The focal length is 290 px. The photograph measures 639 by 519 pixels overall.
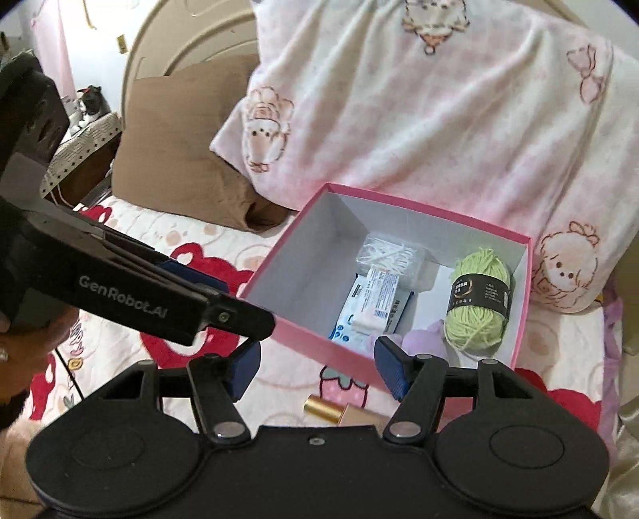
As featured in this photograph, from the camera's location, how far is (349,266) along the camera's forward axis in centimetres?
43.7

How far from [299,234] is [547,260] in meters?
0.328

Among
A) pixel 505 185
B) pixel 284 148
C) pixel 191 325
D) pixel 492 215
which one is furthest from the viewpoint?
pixel 284 148

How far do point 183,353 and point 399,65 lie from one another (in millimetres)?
488

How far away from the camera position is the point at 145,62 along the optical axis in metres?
0.616

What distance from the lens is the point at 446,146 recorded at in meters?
0.311

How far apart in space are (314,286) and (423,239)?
0.554 feet

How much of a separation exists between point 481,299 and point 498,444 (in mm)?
287

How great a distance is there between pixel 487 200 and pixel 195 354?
0.448 metres

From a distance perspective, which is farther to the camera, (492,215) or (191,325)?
(492,215)

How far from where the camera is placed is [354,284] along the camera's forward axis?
0.401 m

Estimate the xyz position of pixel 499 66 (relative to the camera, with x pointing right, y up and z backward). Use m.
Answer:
(0.201, 0.231, -0.216)

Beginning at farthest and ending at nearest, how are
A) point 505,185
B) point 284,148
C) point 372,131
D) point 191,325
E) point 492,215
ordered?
point 284,148 > point 372,131 > point 492,215 > point 505,185 > point 191,325

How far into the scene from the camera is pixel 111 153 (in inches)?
45.67

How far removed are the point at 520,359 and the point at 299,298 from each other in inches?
12.43

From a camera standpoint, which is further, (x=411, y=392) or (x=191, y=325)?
(x=191, y=325)

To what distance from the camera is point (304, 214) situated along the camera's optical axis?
380 mm

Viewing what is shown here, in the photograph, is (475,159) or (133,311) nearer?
(133,311)

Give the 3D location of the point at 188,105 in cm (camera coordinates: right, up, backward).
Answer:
(-26.0, 34.9, -49.3)

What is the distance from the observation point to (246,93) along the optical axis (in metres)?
0.431

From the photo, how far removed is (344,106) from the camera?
34.1 cm

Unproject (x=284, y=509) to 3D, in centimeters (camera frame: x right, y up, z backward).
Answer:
(-0.5, -3.7, -3.7)

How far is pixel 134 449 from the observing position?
0.146 ft
